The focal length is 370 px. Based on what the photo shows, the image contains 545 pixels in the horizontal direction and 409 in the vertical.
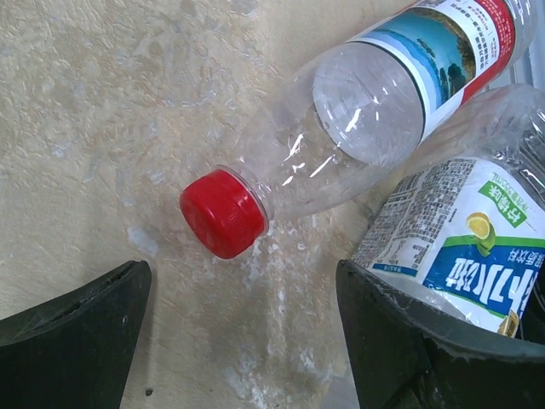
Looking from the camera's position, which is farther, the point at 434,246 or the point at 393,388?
the point at 434,246

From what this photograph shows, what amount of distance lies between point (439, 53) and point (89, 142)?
0.514 ft

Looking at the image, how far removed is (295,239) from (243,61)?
9.8 centimetres

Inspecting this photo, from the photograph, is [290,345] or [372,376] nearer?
[372,376]

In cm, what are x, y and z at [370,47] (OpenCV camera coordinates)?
(3.9, -6.3, 14.9)

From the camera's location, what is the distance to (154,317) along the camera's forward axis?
0.153 metres

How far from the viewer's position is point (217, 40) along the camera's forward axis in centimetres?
19.2

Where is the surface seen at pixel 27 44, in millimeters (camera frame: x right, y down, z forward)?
(-106, -69, 154)

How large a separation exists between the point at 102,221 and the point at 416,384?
0.429ft

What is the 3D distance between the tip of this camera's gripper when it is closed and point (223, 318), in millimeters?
33

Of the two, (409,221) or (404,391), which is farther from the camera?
(409,221)

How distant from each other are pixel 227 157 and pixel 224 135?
0.036 feet

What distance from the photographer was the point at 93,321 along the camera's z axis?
0.095 metres

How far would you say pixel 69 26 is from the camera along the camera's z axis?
16.2 centimetres

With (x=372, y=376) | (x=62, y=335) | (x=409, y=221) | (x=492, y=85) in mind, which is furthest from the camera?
(x=492, y=85)

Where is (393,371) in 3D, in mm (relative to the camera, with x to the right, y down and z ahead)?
(29, 40, 88)

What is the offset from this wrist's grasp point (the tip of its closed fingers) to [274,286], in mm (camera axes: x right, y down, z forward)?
(13, 14, 30)

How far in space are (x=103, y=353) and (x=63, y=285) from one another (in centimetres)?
5.4

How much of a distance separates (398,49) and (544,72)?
0.226m

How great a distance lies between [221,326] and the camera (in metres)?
0.164

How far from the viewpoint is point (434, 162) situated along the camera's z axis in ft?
0.607

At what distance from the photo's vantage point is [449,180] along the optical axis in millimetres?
164

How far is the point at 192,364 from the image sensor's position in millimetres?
155

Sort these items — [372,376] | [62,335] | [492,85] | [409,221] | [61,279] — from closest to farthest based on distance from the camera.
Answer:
1. [62,335]
2. [372,376]
3. [61,279]
4. [409,221]
5. [492,85]

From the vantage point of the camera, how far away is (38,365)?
7.2 centimetres

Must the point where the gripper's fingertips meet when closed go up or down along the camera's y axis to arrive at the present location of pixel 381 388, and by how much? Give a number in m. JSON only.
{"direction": "down", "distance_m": 0.023}

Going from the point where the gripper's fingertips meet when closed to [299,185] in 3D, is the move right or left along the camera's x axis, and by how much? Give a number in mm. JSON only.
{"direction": "right", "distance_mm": 23}
